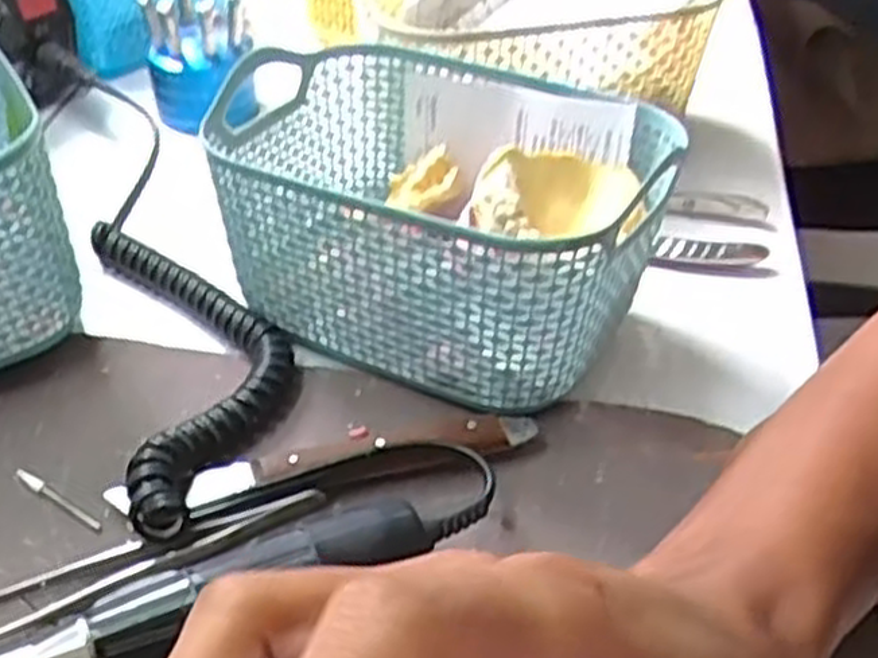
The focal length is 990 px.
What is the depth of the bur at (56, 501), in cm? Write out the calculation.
Opposite edges: (15, 471), (101, 532)
Real span ≈ 3.8 cm
Span in the image = √((101 - 15)² + (532 - 471)²) = 105 px
Distance from the camera = focal length · real span / span in the image = 990 · 3.8 / 105 = 35.8 cm
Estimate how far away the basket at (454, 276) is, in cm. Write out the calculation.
Opposite edges: (200, 129), (657, 237)
Real span ≈ 19.0 cm
Span in the image = √((657 - 200)² + (237 - 129)²) = 470 px
Distance from the camera = focal length · real span / span in the image = 990 · 19.0 / 470 = 40.0 cm
